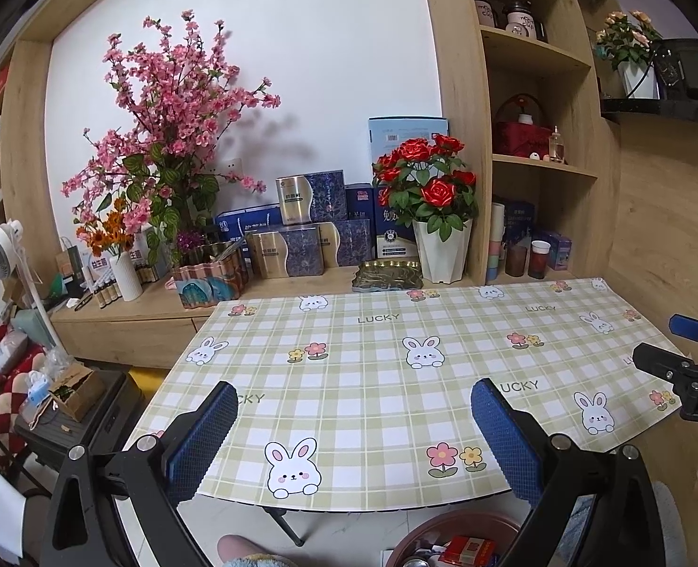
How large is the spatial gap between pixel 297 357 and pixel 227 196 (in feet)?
2.708

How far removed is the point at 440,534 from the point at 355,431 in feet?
0.913

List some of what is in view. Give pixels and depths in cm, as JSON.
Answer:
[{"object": "checked tablecloth", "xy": [378, 362], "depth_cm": 51.1}]

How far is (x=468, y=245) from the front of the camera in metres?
0.799

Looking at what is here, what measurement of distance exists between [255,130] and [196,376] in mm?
896

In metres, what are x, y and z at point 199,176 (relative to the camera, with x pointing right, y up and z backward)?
(-0.546, 0.397, -0.916)

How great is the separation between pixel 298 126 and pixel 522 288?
3.034 ft

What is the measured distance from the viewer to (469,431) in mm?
349

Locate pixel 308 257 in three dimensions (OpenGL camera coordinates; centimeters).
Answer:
(-13.2, 8.5, -94.5)

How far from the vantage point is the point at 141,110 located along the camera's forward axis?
636mm

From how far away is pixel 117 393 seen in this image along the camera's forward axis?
2.378 ft

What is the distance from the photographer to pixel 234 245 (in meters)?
0.887

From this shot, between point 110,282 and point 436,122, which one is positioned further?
point 110,282

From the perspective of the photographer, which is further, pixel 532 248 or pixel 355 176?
pixel 355 176

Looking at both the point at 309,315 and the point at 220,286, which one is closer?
the point at 309,315

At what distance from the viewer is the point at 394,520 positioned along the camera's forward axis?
59.4 cm

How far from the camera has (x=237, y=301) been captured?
30.54 inches

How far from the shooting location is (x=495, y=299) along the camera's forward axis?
669 millimetres
